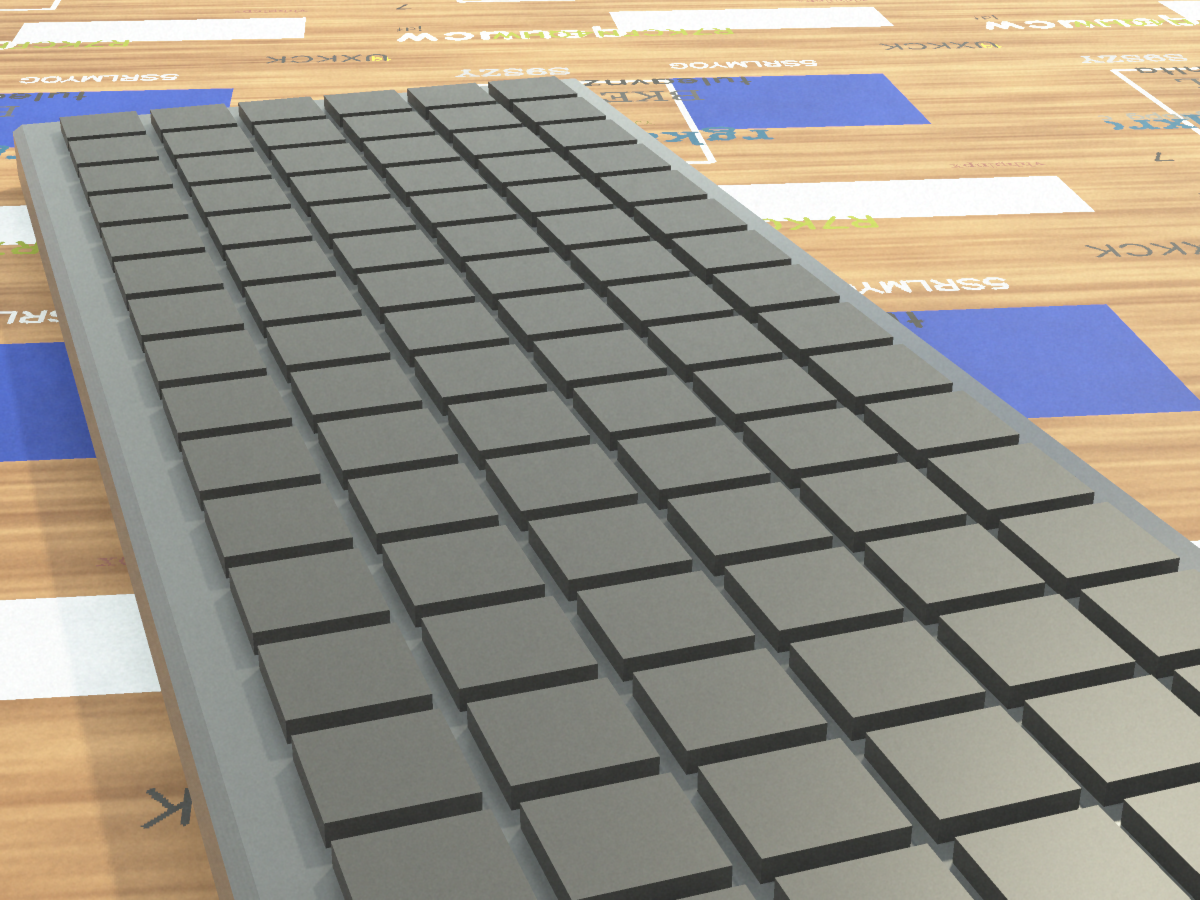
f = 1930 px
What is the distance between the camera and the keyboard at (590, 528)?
244 millimetres
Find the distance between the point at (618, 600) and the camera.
228 millimetres
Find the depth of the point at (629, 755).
199 millimetres
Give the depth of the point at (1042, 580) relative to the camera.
233 millimetres
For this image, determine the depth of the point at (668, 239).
347 millimetres
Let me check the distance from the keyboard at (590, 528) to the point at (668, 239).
114 millimetres
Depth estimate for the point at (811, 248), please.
390 millimetres
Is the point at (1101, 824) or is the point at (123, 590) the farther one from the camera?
the point at (123, 590)
